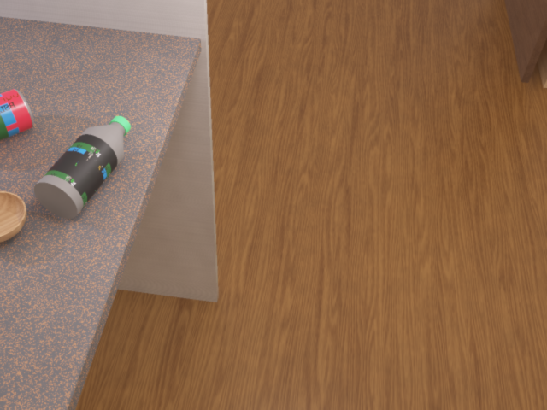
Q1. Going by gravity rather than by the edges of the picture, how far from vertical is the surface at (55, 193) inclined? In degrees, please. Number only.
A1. 0

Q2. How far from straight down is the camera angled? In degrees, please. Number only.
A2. 42

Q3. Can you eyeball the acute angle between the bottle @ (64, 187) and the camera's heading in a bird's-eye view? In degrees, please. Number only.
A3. 19

